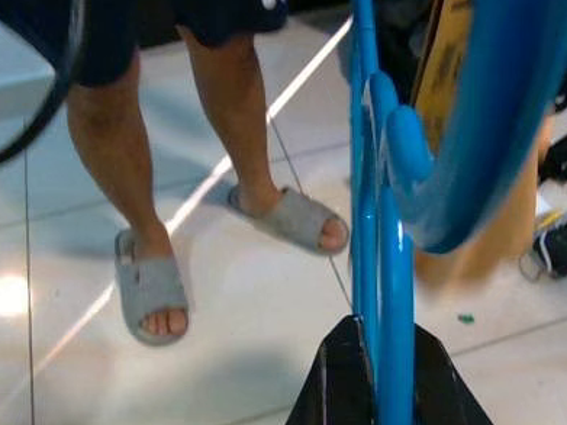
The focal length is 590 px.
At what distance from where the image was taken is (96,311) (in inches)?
41.15

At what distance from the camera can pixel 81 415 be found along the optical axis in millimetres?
924

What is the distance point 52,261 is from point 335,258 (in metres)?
0.527

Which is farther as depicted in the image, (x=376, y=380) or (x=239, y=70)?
(x=239, y=70)

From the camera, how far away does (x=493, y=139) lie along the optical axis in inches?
2.63

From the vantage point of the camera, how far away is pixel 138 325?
3.223 ft

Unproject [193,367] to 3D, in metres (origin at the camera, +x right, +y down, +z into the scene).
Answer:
(-0.149, 0.258, 0.970)

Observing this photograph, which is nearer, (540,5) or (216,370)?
(540,5)

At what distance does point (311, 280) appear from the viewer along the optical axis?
105.1 cm

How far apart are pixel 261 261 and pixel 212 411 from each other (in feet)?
0.954

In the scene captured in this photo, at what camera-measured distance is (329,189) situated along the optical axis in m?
1.174

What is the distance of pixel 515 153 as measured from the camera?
0.220 feet

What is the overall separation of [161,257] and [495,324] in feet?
1.910

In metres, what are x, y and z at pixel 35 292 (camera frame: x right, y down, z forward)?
(-0.444, 0.145, 1.076)

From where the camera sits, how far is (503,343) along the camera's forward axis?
0.934 metres
